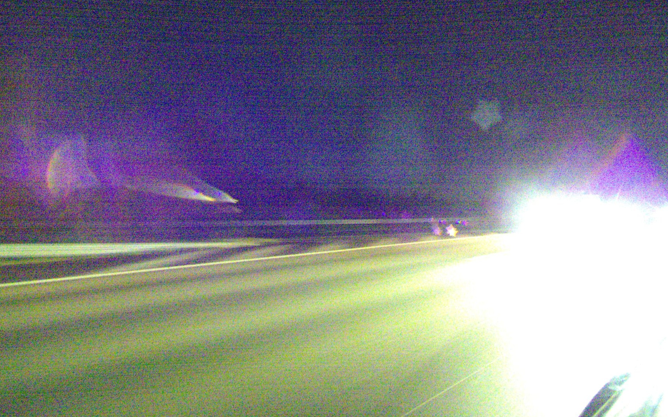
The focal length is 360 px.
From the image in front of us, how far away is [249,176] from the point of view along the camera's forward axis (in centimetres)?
2618

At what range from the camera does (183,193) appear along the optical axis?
25002 millimetres

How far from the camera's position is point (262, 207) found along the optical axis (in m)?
26.5

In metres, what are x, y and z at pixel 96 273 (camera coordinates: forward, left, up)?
(8.11, 5.41, -1.42)

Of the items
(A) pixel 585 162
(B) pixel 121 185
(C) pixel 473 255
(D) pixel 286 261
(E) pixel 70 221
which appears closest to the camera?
(D) pixel 286 261

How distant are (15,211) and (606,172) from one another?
9317 centimetres

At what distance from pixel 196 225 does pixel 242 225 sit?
275 centimetres

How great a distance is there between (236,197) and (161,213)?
4.87 m

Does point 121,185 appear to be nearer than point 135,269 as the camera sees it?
No

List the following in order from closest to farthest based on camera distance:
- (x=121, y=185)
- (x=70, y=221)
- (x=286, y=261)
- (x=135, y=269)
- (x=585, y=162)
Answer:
(x=135, y=269) < (x=286, y=261) < (x=70, y=221) < (x=121, y=185) < (x=585, y=162)

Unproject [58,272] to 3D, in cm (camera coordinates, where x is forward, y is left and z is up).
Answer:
(820, 635, -142)

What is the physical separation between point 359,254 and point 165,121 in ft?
65.3

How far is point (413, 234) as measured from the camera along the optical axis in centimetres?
1963

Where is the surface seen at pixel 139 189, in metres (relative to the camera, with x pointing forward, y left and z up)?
(23.08, 12.64, 1.18)

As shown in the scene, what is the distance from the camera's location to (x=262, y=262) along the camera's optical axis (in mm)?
9944

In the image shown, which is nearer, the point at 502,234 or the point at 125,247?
the point at 125,247

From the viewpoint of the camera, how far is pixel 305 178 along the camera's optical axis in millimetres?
58117

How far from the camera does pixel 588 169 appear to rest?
6315 centimetres

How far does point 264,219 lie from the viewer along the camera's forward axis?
2557cm

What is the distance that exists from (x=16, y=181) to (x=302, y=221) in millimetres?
17569

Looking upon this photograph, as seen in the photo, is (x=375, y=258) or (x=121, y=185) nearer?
(x=375, y=258)

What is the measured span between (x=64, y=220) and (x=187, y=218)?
660 centimetres

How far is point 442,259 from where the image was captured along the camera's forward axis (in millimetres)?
10446
